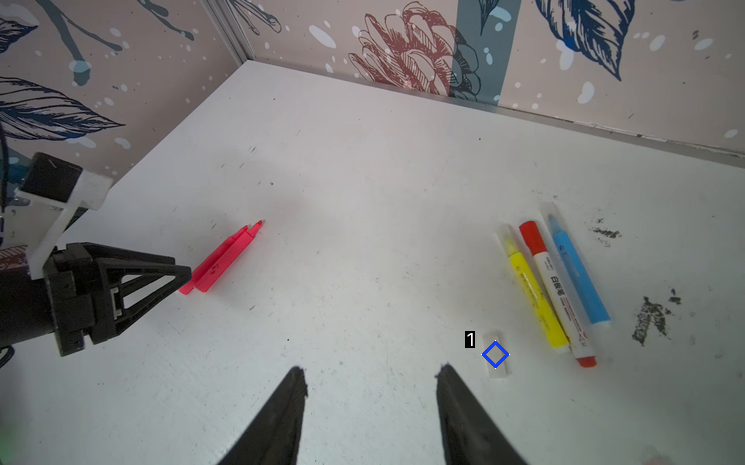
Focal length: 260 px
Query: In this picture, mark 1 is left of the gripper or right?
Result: Looks like right.
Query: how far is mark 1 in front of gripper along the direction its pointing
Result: 117 mm.
